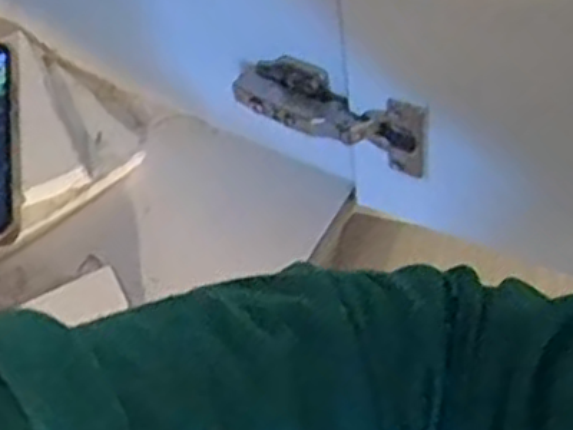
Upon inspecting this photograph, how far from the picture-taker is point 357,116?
1.740 feet

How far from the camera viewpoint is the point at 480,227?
0.56m

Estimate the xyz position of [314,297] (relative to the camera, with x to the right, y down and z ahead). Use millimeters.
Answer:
(9, 25, 293)

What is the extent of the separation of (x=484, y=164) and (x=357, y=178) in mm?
95

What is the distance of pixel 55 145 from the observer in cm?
61.2

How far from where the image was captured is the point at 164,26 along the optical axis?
1.918 feet

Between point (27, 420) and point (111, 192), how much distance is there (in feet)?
1.35

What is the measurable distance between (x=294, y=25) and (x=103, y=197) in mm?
188

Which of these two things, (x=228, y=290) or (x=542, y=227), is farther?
(x=542, y=227)

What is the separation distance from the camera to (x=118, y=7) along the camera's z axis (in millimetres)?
597

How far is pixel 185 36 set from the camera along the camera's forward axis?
1.894 ft

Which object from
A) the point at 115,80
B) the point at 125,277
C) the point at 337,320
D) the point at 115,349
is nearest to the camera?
the point at 115,349

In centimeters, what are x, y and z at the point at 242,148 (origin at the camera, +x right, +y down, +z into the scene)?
(-3.0, -4.6, 64.3)

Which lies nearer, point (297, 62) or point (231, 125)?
point (297, 62)

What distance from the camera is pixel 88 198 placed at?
615mm

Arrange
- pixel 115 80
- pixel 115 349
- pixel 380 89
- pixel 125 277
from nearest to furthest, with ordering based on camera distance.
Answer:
pixel 115 349
pixel 380 89
pixel 125 277
pixel 115 80

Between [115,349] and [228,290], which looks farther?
[228,290]

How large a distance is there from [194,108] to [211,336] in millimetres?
388

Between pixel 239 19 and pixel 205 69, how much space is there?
69mm

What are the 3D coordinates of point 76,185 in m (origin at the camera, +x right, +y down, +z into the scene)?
(-0.134, -0.019, 0.608)

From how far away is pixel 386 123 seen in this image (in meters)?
0.53

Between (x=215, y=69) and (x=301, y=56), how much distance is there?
81 mm

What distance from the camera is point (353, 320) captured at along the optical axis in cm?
29.2
